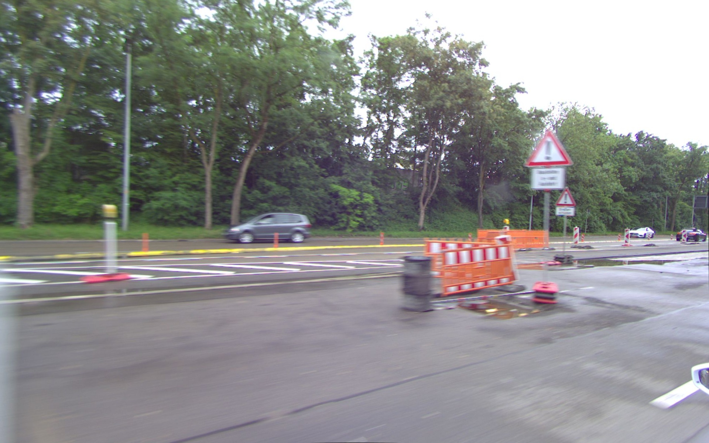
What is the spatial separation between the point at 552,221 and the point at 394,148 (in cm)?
2155

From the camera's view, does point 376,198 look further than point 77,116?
Yes

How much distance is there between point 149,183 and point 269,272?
57.1 feet

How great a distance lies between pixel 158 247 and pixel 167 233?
6.30 m

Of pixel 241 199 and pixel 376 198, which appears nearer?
pixel 241 199

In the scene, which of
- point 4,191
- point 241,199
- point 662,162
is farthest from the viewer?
point 662,162

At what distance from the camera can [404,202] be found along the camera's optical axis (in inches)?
1344

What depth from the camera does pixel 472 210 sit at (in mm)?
38434

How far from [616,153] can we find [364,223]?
1864 inches

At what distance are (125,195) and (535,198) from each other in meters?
44.5

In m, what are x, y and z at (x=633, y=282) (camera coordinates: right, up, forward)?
(7.39, -1.49, 9.72)

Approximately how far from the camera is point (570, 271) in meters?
11.4

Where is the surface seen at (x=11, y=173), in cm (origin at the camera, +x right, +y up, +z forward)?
(-2001, 283, 2103)

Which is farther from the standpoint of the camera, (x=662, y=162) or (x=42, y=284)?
(x=662, y=162)

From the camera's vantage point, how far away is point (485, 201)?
130 feet

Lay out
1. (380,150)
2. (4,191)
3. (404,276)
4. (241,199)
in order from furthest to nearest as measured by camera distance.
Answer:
(380,150)
(241,199)
(4,191)
(404,276)

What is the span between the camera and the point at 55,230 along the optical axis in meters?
17.9

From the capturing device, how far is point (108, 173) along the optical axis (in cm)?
2120

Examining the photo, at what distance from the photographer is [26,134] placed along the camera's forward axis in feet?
57.2

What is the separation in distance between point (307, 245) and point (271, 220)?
3970 millimetres

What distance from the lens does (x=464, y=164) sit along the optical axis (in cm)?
4021

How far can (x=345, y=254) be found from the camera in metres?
13.6

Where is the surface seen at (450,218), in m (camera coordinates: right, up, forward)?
(8.85, 0.49, 34.44)
